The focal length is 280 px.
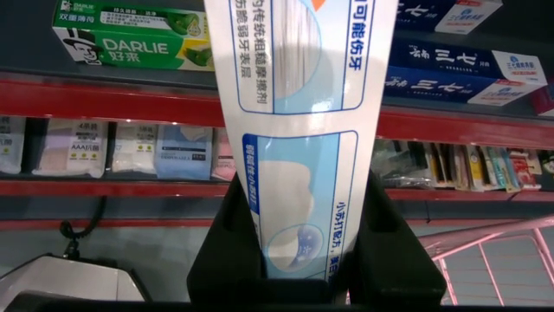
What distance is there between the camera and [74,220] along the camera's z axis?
952 millimetres

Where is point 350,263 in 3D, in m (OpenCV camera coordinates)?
(0.022, 0.030, 0.083)

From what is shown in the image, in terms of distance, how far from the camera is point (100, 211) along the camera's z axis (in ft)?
3.162

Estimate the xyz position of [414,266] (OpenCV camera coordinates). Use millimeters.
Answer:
(34, 26, 69)

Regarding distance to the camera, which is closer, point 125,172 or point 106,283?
point 125,172

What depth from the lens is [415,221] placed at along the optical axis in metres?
1.234

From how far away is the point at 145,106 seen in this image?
28.7 cm

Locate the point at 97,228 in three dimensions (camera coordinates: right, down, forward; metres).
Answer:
(-0.637, 0.239, 1.014)

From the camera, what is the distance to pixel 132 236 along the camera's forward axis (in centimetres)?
103.1

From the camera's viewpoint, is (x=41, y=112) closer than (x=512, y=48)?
Yes

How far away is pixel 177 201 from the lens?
1028 millimetres

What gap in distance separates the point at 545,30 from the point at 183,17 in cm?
56.4

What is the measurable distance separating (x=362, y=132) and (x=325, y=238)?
1.20 inches

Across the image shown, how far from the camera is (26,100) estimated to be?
0.267m

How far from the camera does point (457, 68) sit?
299mm

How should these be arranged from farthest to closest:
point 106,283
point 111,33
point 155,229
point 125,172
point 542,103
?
point 155,229, point 106,283, point 125,172, point 542,103, point 111,33

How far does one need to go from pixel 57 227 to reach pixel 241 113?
1.194 m

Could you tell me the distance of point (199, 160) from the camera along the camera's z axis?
648mm

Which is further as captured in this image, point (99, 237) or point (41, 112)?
point (99, 237)

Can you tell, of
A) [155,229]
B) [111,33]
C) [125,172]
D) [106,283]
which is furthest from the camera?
[155,229]

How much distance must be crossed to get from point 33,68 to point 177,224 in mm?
845

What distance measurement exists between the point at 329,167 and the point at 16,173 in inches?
29.62

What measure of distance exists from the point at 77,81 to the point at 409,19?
396 mm
